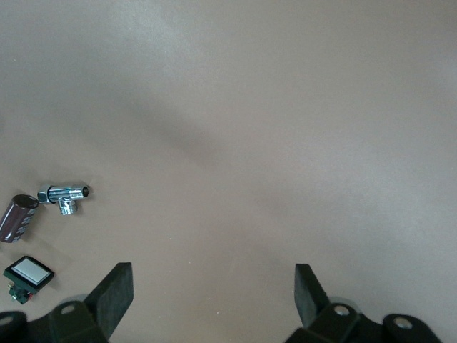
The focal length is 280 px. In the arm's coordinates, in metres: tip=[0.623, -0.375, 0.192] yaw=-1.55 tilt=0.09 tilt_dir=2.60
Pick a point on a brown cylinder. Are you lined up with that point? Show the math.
Brown cylinder: at (19, 212)
Spot straight below the gripper: (230, 197)
Offset right in the picture ≈ -0.272 m
Offset up in the picture ≈ -0.012 m
Picture right, in the arm's axes = (cos(yaw), sin(yaw)) = (cos(-1.55), sin(-1.55)) = (0.021, -1.000)
Picture up, in the arm's axes = (-sin(yaw), cos(yaw)) = (1.000, 0.021)
Move = offset right × picture right + offset up × picture up = -0.272 × (0.021, -1.000) + (-0.012) × (1.000, 0.021) = (-0.018, 0.272) m
Goal = tip + move = (0.623, -0.375) + (-0.018, 0.272) = (0.605, -0.103) m
Distance to move = √((-0.018)² + 0.272²) = 0.273 m
Lined up (within 0.02 m)? 0.273 ≥ 0.02, so no
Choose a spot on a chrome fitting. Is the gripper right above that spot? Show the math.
Chrome fitting: at (66, 196)
Spot straight below the gripper: (230, 197)
Offset right in the picture ≈ -0.210 m
Offset up in the picture ≈ 0.007 m
Picture right, in the arm's axes = (cos(yaw), sin(yaw)) = (cos(-1.55), sin(-1.55)) = (0.021, -1.000)
Picture up, in the arm's axes = (-sin(yaw), cos(yaw)) = (1.000, 0.021)
Move = offset right × picture right + offset up × picture up = -0.210 × (0.021, -1.000) + 0.007 × (1.000, 0.021) = (0.003, 0.210) m
Goal = tip + move = (0.623, -0.375) + (0.003, 0.210) = (0.626, -0.165) m
Distance to move = √(0.003² + 0.210²) = 0.210 m
Lined up (within 0.02 m)? 0.210 ≥ 0.02, so no
